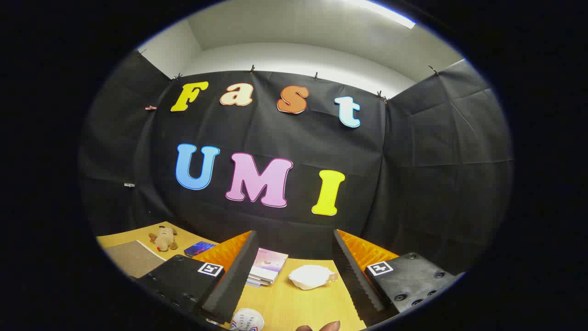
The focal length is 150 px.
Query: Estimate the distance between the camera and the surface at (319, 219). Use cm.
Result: 85.1
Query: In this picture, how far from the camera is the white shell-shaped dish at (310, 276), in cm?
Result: 40.6
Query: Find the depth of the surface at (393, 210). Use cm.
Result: 78.4
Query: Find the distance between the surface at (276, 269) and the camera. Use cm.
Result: 45.9
